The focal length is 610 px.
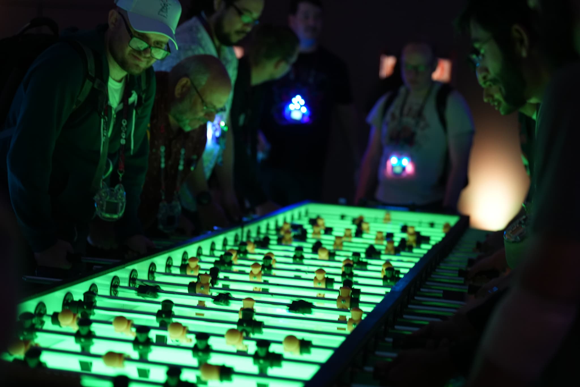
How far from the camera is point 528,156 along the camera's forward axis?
9.00 feet

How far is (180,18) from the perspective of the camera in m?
4.73

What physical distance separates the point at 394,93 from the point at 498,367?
3958 millimetres

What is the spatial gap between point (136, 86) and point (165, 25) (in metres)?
0.33

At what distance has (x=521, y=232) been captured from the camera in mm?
1821

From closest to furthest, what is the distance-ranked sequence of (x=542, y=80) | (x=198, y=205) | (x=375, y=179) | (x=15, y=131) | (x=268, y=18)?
1. (x=542, y=80)
2. (x=15, y=131)
3. (x=198, y=205)
4. (x=375, y=179)
5. (x=268, y=18)

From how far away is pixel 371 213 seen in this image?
149 inches

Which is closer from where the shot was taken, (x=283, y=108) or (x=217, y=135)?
(x=217, y=135)

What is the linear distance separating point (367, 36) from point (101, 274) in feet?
19.3

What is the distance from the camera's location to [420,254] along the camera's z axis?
2.73 m

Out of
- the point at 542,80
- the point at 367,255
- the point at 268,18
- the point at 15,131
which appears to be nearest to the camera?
the point at 542,80

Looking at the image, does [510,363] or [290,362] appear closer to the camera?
[510,363]

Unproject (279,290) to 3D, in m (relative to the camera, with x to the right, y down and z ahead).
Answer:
(-0.04, 0.32, 2.03)

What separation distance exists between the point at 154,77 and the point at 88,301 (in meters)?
1.32

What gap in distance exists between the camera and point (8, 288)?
28.6 inches

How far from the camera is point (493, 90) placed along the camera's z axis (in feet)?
7.52

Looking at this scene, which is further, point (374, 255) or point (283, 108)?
point (283, 108)

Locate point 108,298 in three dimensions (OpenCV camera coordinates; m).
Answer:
(-0.52, 0.30, 1.75)

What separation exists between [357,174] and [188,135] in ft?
7.57

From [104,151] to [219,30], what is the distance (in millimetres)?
1439

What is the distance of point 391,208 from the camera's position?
3.82 m

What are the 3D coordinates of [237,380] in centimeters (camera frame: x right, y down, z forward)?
(-11, 40, 130)

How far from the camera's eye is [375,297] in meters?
1.98
